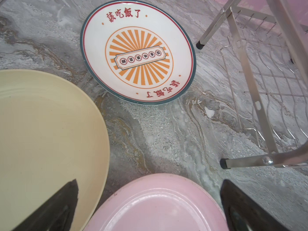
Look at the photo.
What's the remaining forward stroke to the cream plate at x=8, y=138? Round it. 7cm
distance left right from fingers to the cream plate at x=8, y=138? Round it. 16cm to the left
